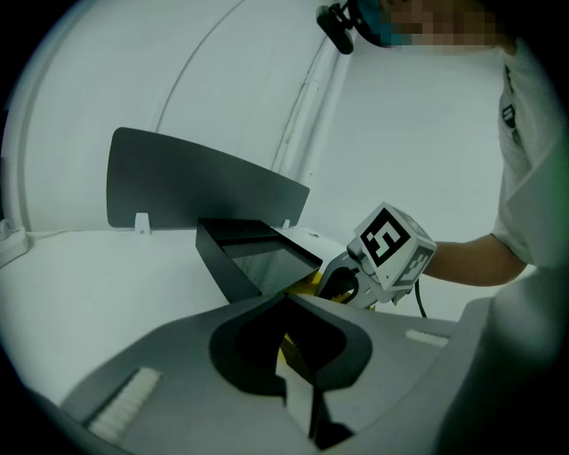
Estimate, in the real 3D scene, the distance from pixel (373, 168) to pixel (308, 176). [centimeters]
=> Pixel (308, 176) lies at a distance from pixel (373, 168) of about 42.5 cm.
camera distance: pixel (172, 266) less than pixel (373, 168)?
=> yes
From this vantage point, how far off is pixel (313, 264)? [centimeters]
=> The z-distance from the camera to pixel (313, 264) is 31.5 cm.
What's the camera depth reading for pixel (198, 166)? [centimeters]
=> From the lens, pixel (198, 166) is about 30.8 cm away.
please estimate depth for pixel (250, 109)
[centimeters]
=> Pixel (250, 109) is at a depth of 43.2 cm.
